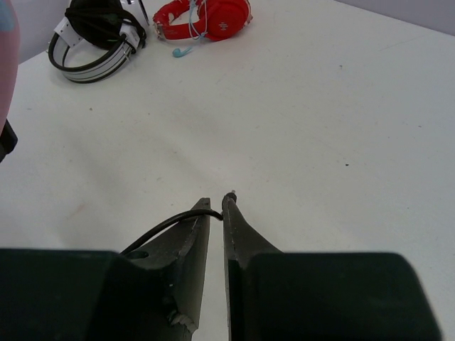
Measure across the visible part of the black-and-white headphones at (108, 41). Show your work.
Physical size ≈ 16.7 cm
Endpoints: (50, 41), (144, 41)
Apparent size = 144 - 50 = 94 px
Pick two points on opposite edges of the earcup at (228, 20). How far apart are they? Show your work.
Physical size ≈ 7.2 cm
Endpoints: (207, 20), (247, 20)
Apparent size = 247 - 207 = 40 px
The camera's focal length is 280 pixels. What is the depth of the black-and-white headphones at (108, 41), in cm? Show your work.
Depth = focal length * physical size / apparent size = 280 * 16.7 / 94 = 49.7 cm
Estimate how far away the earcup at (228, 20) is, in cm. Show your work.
Depth = focal length * physical size / apparent size = 280 * 7.2 / 40 = 50.4 cm
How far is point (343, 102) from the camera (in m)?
0.396
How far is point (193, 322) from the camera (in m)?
0.095
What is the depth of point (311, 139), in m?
0.366
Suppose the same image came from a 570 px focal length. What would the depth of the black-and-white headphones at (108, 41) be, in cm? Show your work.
Depth = focal length * physical size / apparent size = 570 * 16.7 / 94 = 101.3 cm
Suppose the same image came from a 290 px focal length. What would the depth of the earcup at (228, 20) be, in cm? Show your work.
Depth = focal length * physical size / apparent size = 290 * 7.2 / 40 = 52.2 cm
